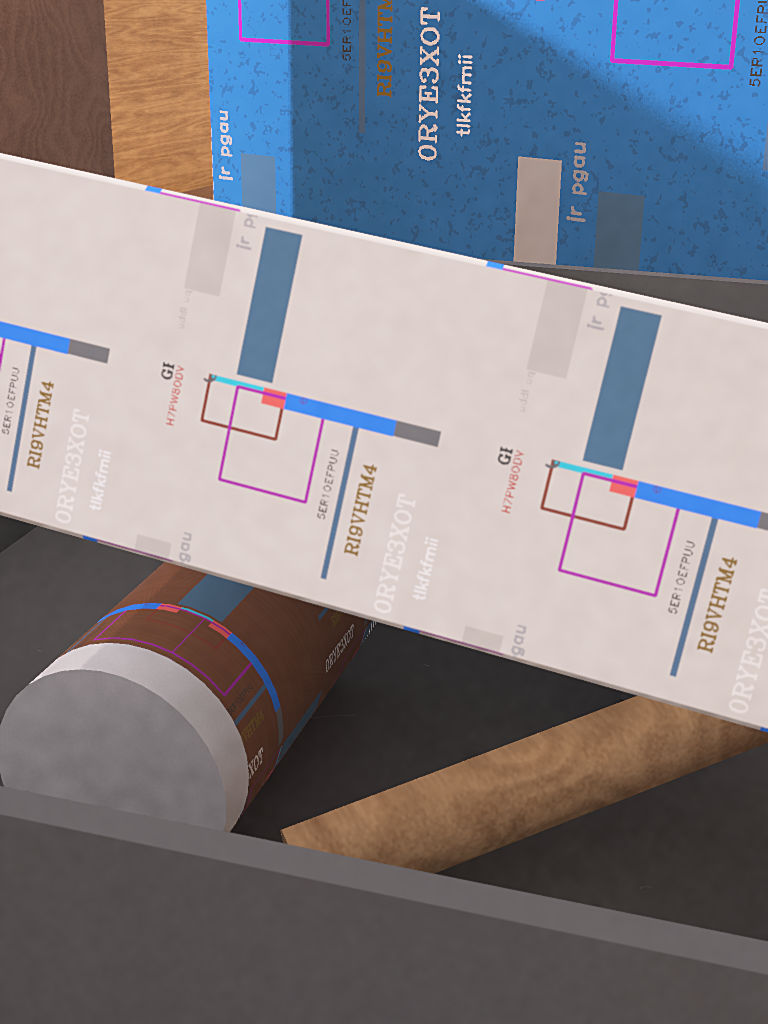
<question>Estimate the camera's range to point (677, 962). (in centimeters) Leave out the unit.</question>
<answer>18.1</answer>
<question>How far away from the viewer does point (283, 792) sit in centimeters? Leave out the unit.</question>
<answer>41.9</answer>
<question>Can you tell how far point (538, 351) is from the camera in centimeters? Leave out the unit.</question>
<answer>20.3</answer>
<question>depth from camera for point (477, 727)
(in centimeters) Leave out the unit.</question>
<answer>45.4</answer>
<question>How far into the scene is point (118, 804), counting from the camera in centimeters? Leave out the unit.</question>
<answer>36.6</answer>
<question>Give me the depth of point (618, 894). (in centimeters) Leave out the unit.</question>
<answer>37.6</answer>
